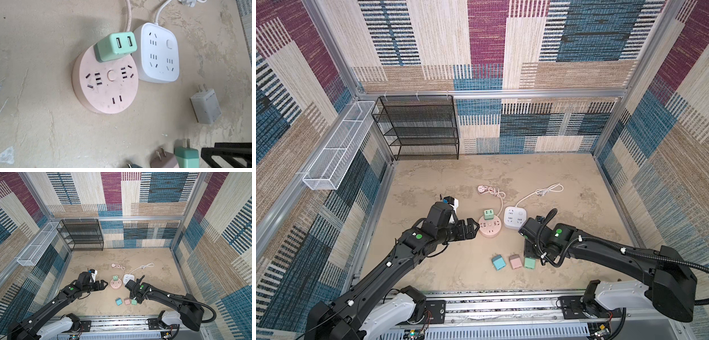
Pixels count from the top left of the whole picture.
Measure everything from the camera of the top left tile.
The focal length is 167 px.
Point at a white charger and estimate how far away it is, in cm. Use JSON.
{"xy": [205, 106], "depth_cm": 34.9}
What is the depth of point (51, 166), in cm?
20.9
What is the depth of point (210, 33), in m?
0.478
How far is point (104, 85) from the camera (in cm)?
23.5
